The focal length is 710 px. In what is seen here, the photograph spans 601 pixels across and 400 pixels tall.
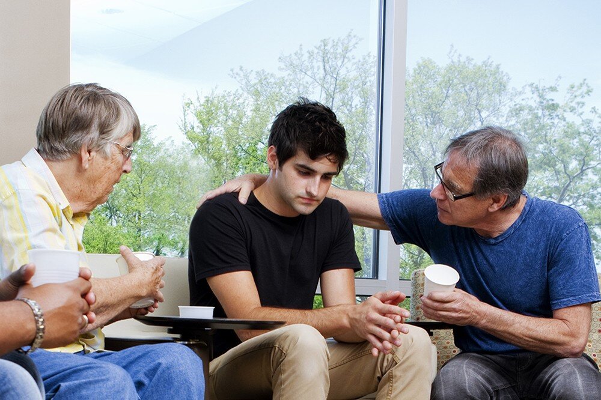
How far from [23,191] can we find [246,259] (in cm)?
86

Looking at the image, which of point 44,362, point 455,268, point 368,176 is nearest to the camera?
point 44,362

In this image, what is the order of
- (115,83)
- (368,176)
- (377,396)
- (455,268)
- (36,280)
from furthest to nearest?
(368,176) > (115,83) > (455,268) > (377,396) > (36,280)

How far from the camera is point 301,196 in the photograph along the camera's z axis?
2.51 meters

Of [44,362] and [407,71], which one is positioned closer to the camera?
[44,362]

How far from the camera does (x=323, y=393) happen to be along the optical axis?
204cm

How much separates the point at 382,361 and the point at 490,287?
59 cm

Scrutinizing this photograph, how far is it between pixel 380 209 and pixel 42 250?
1.74 metres

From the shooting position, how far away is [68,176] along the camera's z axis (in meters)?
1.98

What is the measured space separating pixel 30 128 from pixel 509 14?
302cm

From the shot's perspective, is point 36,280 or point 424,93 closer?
point 36,280

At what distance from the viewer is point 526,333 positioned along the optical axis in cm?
246

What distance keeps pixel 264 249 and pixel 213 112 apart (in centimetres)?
137

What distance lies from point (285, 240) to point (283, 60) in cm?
160

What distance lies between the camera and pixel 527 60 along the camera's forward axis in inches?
170

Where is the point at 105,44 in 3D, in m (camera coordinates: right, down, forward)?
(-0.97, -0.77, 3.51)

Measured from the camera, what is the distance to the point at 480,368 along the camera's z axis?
2.52 meters

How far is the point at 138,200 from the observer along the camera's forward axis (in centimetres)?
352

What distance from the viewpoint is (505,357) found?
2600 mm

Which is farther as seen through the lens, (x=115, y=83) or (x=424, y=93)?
(x=424, y=93)

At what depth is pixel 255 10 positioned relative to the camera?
3.89 m

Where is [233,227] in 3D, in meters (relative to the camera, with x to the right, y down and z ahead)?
(-0.24, 0.10, 2.49)

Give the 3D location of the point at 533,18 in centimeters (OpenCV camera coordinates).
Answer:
(144, -112, 436)
